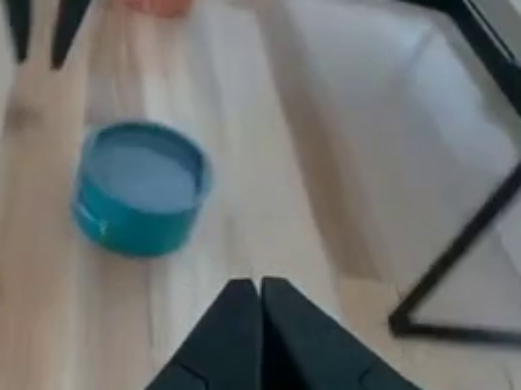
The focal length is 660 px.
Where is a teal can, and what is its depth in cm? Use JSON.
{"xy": [145, 165], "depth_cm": 32.6}
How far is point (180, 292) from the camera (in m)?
0.305
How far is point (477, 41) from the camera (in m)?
0.604
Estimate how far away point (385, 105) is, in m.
0.485
